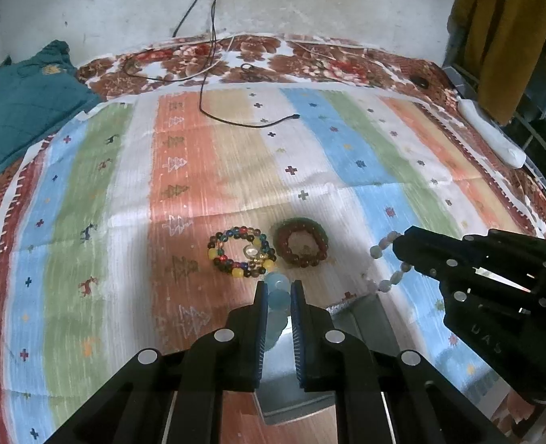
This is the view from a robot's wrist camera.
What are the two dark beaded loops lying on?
They are lying on the striped bedspread.

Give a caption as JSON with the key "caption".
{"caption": "A robot gripper holds a beaded strand above a striped bedspread"}

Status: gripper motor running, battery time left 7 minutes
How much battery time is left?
7 minutes

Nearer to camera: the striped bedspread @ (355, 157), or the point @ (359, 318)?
The point @ (359, 318).

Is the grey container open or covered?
Open at the top

